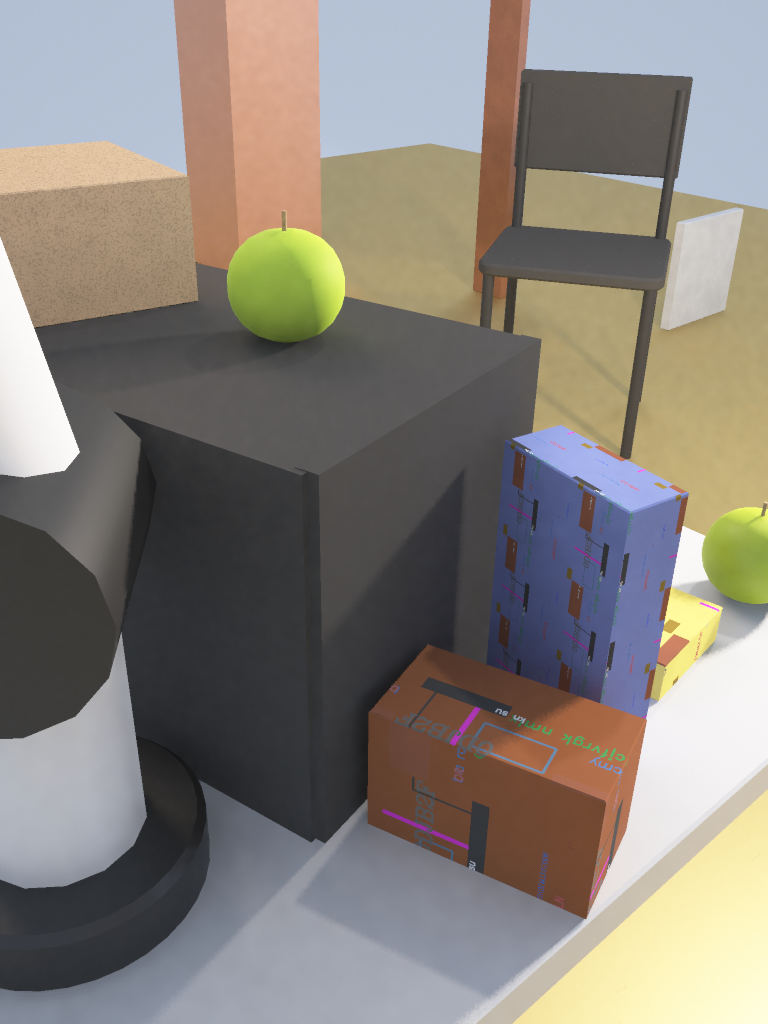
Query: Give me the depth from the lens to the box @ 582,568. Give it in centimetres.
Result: 49.6 cm
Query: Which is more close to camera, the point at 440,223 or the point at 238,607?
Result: The point at 238,607
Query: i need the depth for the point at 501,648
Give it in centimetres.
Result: 57.7 cm
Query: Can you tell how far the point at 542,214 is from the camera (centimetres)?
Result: 486.6 cm
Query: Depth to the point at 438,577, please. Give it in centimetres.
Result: 52.7 cm
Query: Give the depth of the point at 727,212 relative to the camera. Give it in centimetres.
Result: 334.7 cm
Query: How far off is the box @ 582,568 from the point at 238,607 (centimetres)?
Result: 17.1 cm
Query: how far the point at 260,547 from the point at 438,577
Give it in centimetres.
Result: 12.5 cm
